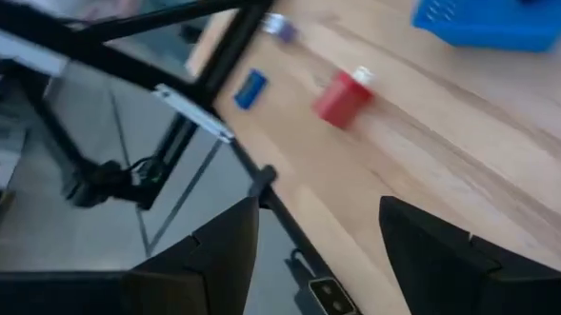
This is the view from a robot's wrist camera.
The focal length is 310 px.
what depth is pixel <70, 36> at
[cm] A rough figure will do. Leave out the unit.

42

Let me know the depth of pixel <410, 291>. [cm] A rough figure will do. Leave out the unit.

8

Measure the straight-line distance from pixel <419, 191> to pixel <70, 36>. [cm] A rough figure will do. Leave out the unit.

49

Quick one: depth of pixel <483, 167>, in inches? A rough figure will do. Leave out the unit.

10

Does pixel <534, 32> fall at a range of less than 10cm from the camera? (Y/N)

N.

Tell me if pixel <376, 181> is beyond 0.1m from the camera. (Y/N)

Y.

